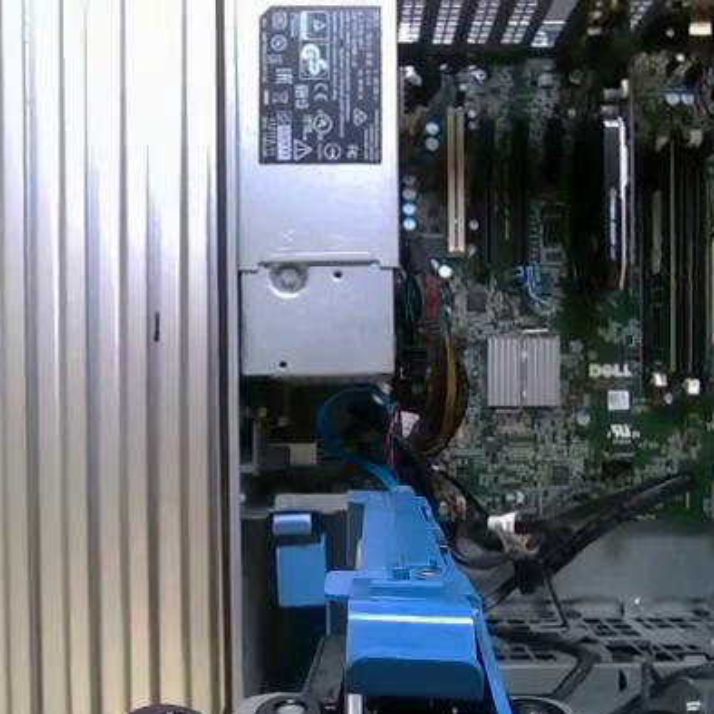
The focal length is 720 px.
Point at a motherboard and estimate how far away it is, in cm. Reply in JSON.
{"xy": [667, 254], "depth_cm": 41.1}
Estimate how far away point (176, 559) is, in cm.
46.1
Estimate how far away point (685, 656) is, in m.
0.372
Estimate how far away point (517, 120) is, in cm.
42.9
